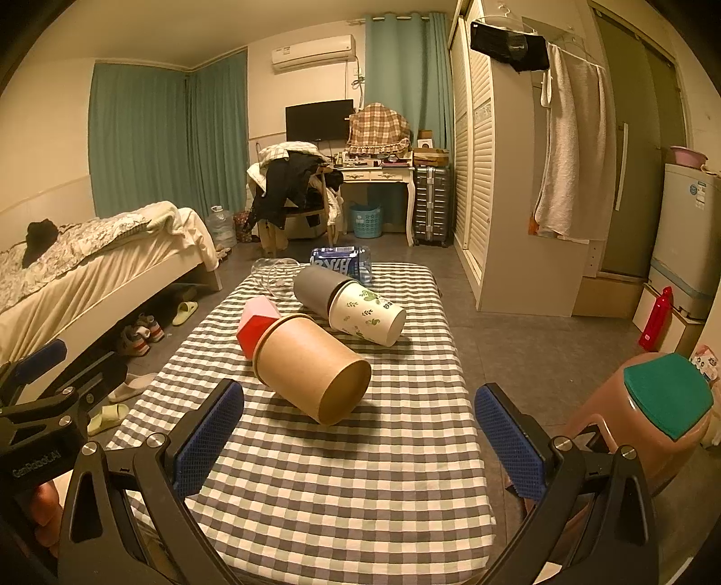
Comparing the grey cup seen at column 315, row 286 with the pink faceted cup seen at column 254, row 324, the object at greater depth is the grey cup.
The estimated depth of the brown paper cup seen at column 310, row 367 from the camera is 0.224 m.
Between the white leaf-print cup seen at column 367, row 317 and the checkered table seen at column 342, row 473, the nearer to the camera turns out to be the checkered table.
